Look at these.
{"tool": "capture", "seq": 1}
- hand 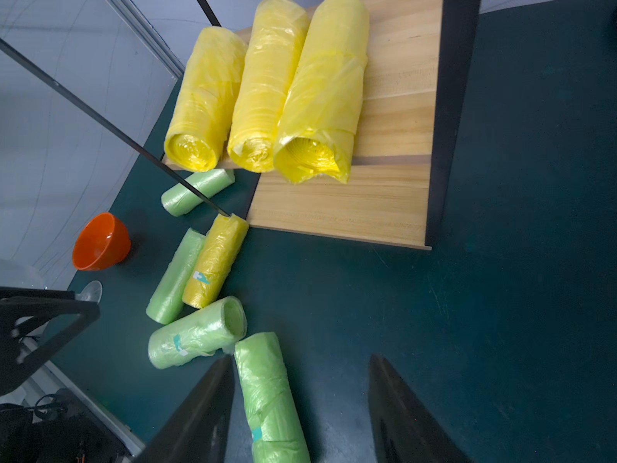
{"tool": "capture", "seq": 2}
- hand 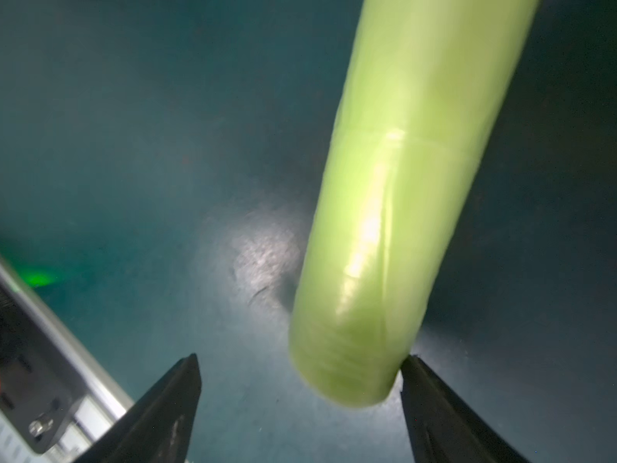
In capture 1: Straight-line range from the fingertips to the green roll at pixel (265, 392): two hundred seventeen millimetres.
